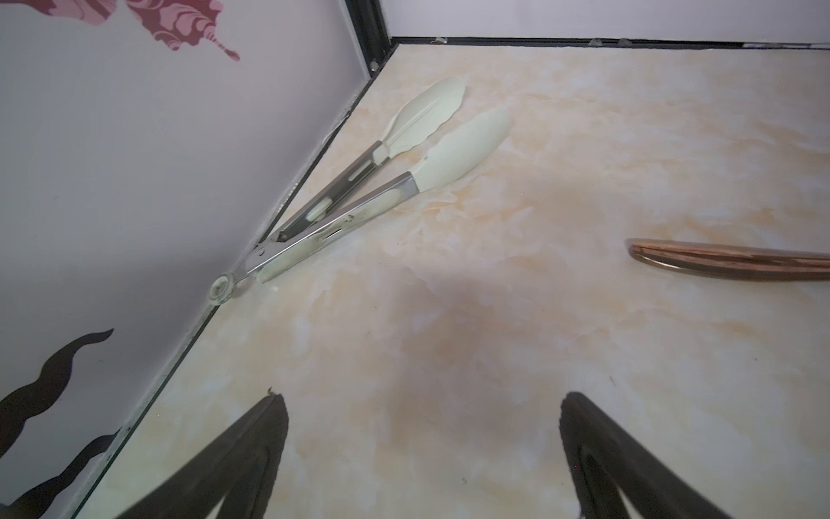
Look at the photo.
Prompt: What would it take, sideways and vertically, for the arm to point at the copper utensil? (in centimeters) No need to be exact. Format: JSON Count left and up as positive.
Response: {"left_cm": -18, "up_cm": 1}

Prompt: Estimate how much forward motion is left before the fingertips draw even with the copper utensil. (in centimeters) No need to be exact. Format: JSON
Response: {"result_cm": 8}

